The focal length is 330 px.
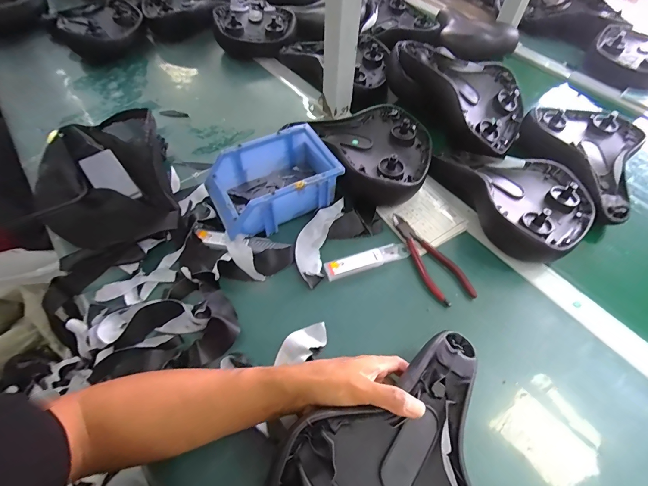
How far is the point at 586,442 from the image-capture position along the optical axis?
1.174 ft

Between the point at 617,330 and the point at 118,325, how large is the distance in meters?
0.628

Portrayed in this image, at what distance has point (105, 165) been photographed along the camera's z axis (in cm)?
50.0

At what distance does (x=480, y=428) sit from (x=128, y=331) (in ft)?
1.330

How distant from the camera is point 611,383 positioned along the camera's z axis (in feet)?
1.274

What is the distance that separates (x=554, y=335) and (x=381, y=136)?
0.387 meters

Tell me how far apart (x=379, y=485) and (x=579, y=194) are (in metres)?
0.495

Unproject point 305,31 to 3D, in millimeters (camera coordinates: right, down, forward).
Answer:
(-54, -609, 957)

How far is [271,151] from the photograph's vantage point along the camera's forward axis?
0.523m

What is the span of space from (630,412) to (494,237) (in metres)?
0.246

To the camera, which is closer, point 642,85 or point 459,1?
point 642,85

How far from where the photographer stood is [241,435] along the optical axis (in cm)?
36.5

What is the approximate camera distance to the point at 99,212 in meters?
0.434

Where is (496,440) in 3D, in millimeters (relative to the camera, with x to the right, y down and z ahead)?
(185, 211, 355)

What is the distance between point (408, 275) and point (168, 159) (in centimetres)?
44.6

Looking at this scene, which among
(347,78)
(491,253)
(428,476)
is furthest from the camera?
(347,78)

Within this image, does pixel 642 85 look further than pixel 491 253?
Yes

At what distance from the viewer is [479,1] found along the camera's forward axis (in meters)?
1.046

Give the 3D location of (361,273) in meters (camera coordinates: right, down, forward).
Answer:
(0.051, 0.041, 0.453)

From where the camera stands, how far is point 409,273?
458 millimetres

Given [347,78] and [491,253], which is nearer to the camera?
[491,253]

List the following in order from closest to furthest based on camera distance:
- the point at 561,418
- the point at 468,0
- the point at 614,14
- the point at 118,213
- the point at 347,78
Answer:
the point at 561,418, the point at 118,213, the point at 347,78, the point at 614,14, the point at 468,0

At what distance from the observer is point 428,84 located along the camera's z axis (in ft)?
1.977
